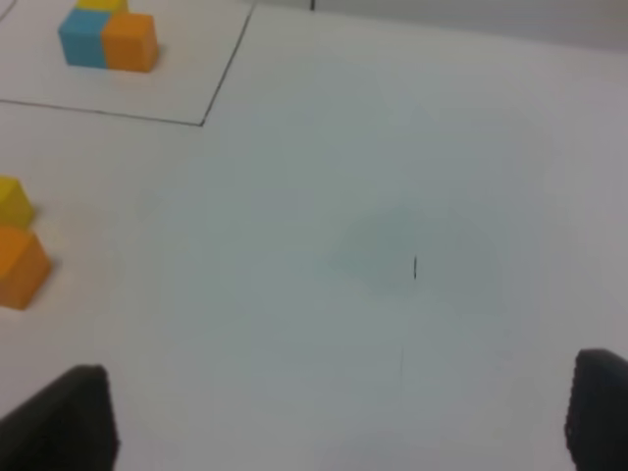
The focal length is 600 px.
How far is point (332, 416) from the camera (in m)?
0.381
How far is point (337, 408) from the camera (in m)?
0.384
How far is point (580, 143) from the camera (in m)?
0.568
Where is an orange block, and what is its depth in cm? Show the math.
Location: (25, 264)
Edges: (25, 231), (25, 307)
Size in pixels = 307 - 231 = 76 px
True size ≈ 5.3 cm
Distance = focal length · true size / size in pixels = 600 · 5.3 / 76 = 41.8 cm
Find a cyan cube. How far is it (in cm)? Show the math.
Location: (81, 28)
Edges: (60, 36), (101, 39)
Size in pixels = √((101 - 60)² + (39 - 36)²) = 41 px
True size ≈ 4.0 cm
Distance = focal length · true size / size in pixels = 600 · 4.0 / 41 = 58.5 cm
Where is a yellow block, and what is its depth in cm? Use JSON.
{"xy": [16, 210], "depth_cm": 45.2}
